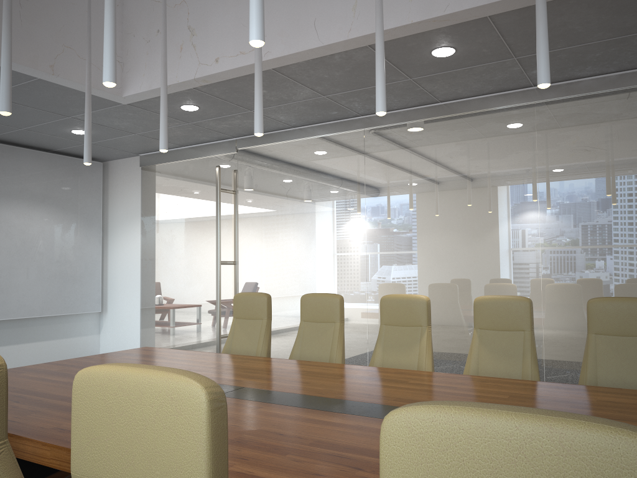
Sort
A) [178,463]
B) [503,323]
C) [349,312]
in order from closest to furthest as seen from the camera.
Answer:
[178,463] → [503,323] → [349,312]

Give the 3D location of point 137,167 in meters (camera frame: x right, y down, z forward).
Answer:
(-2.93, -1.17, 8.96)

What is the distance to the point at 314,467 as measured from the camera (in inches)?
79.6

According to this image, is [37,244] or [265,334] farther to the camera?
[37,244]

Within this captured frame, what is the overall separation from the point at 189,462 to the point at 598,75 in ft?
18.6

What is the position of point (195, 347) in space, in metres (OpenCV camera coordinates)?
(-1.81, 1.60, 8.11)

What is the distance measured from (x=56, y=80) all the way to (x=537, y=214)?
5.01 metres

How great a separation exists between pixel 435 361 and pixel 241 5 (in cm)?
424

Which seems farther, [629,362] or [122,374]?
[629,362]

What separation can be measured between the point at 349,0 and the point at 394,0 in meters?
0.40

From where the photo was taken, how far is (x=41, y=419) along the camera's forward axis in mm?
2736

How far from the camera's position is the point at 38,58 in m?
5.10

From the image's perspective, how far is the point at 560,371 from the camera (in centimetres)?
556

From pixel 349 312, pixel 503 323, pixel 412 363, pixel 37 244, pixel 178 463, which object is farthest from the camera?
pixel 37 244

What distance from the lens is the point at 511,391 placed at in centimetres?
321

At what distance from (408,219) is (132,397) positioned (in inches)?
217

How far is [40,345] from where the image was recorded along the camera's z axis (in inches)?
329

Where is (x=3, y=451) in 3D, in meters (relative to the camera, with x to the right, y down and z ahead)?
(-0.88, 0.60, 1.55)

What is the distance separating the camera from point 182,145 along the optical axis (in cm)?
829

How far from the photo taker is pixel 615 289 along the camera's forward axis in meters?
5.34

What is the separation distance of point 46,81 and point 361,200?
365cm

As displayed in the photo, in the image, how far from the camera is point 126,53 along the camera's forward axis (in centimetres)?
590

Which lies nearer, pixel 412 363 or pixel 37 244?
pixel 412 363
